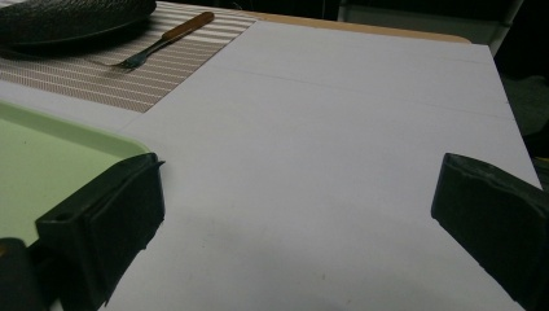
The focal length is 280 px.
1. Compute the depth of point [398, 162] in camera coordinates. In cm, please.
18.8 cm
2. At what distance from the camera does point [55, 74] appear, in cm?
28.1 cm
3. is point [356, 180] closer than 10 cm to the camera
No
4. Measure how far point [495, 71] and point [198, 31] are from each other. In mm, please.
340 mm
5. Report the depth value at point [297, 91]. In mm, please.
255 mm
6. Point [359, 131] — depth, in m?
0.213 m
